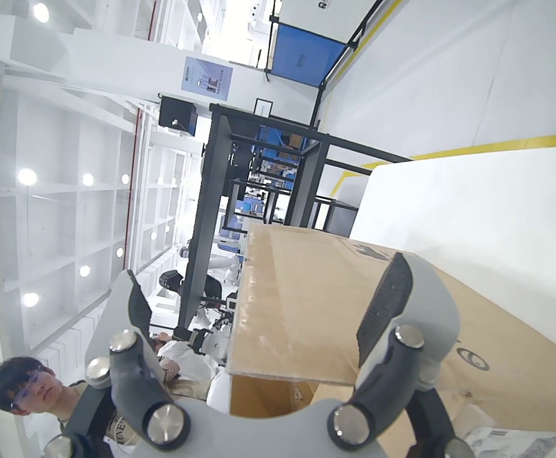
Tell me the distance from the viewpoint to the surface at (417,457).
That's 0.06m.

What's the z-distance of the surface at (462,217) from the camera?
0.33m, roughly.

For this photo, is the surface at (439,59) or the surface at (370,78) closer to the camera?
Pretty sure it's the surface at (439,59).

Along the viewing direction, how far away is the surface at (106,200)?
4.37m or so.

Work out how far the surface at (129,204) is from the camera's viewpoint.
Roughly 4.88m from the viewpoint.

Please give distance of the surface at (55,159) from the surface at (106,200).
roughly 1.20m

